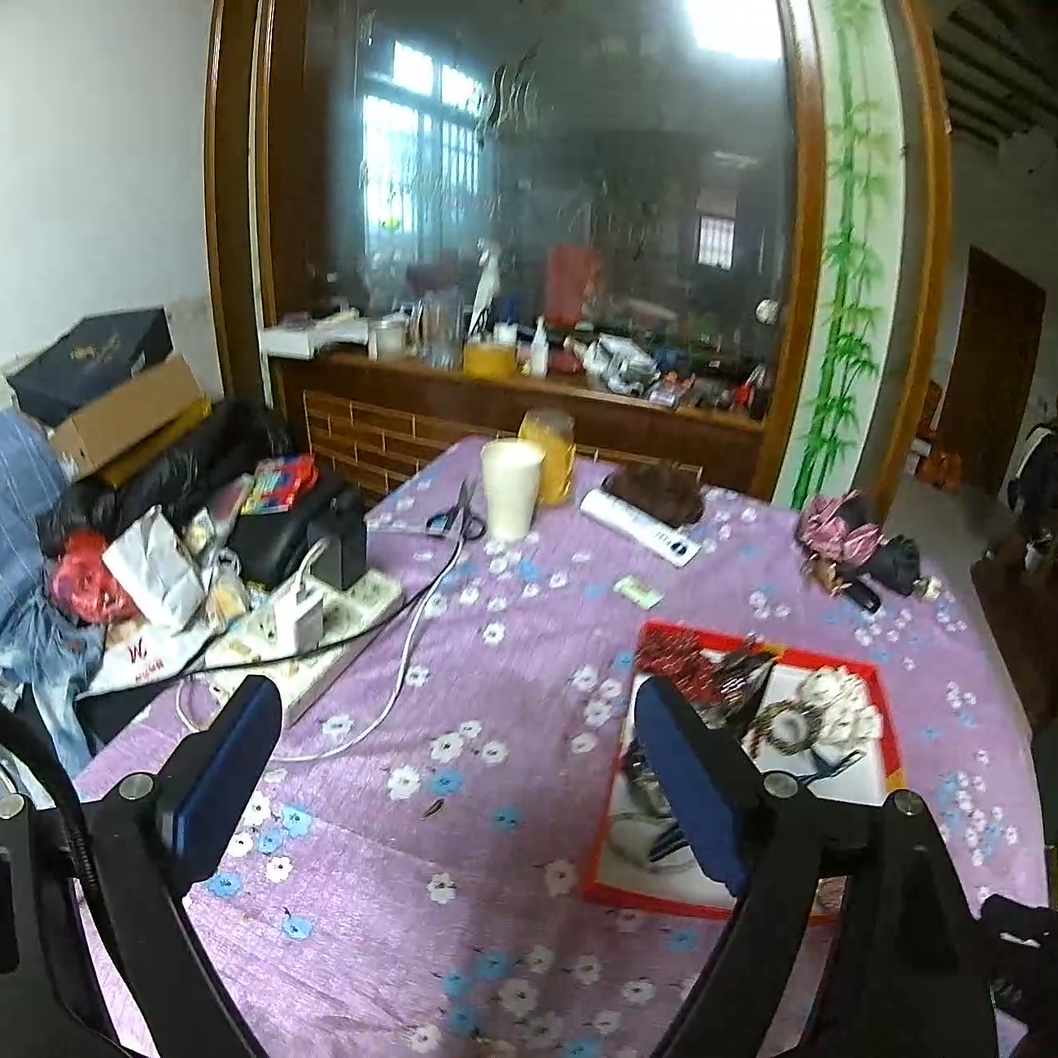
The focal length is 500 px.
How wide should I open the fingers to get around the white cup? Reply in plain English. Answer: Just about 62 millimeters.
Along its longest axis, how long is the white cup? Reply in plain English. Answer: Approximately 122 millimeters.
between the white cup and the power strip at [352, 611] which is further from camera
Reply in plain English. Answer: The white cup, I'd say.
